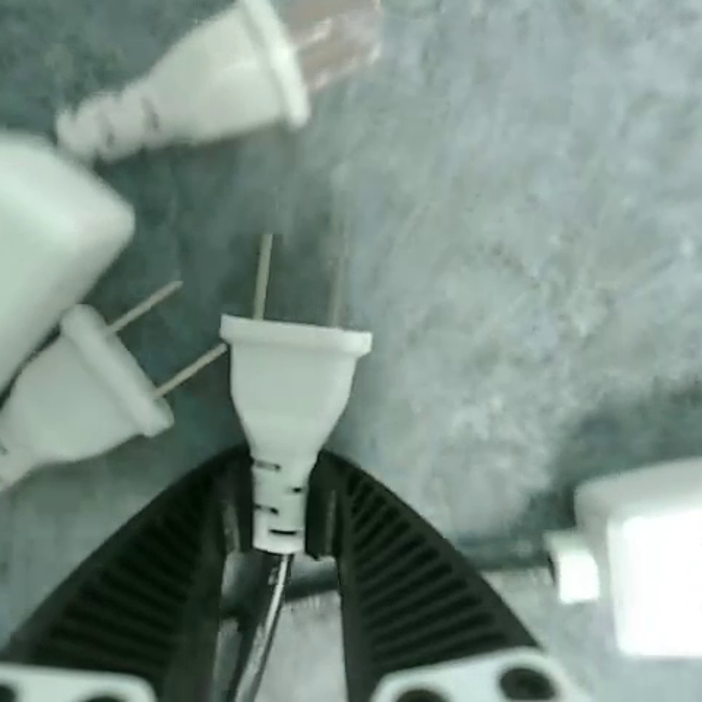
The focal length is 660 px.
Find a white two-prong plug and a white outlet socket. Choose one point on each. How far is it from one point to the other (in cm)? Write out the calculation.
White two-prong plug: at (290, 385), depth ≈ 11.1 cm
White outlet socket: at (689, 550), depth ≈ 11.3 cm
Offset in the image plane ≈ 7.4 cm
Depth offset = 11.3 − 11.1 = 0.2 cm
Straight-line distance = √(offset in the image plane² + depth offset²) = √(7.4² + 0.2²) = 7.4 cm
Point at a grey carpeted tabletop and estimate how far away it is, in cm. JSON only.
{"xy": [547, 263], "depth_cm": 11.8}
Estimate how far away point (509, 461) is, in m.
0.12
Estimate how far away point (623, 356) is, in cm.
12.1
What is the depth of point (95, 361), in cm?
10.6
